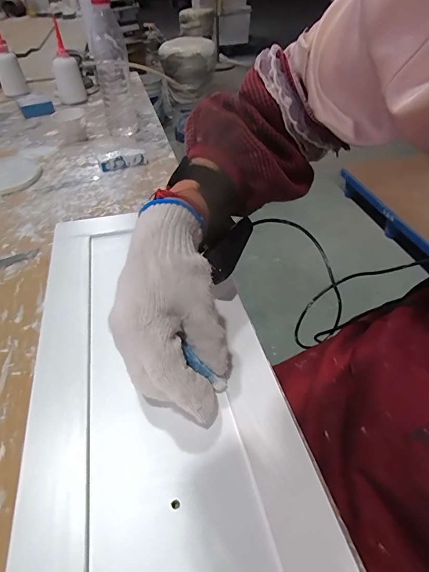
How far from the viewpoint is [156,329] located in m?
0.222

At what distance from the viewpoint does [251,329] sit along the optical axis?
314 mm

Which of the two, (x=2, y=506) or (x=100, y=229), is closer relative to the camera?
(x=2, y=506)

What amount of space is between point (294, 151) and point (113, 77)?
491 millimetres

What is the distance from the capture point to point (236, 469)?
0.232m

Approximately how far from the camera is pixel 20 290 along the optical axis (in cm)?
37.3

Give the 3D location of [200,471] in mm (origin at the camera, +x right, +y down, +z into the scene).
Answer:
(-9, 116, 230)

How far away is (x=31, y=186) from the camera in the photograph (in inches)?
21.68

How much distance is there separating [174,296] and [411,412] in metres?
0.184

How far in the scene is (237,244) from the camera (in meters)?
0.329

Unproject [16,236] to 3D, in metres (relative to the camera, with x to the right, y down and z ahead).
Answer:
(-0.245, -0.061, 0.453)

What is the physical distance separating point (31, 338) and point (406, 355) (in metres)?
0.312

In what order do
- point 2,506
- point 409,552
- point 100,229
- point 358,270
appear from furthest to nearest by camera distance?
point 358,270, point 100,229, point 409,552, point 2,506

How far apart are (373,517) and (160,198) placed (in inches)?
10.87

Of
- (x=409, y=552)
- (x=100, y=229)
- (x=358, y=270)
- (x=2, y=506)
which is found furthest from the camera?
(x=358, y=270)

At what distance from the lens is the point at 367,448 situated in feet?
0.915

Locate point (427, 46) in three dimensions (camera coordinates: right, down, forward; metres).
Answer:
(0.114, -0.128, 0.207)

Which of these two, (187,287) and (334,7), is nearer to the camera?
(187,287)

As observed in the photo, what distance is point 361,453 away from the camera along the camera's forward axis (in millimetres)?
281

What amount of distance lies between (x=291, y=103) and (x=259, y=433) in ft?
0.805

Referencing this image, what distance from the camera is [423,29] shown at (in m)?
0.202

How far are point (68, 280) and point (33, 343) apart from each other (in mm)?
75
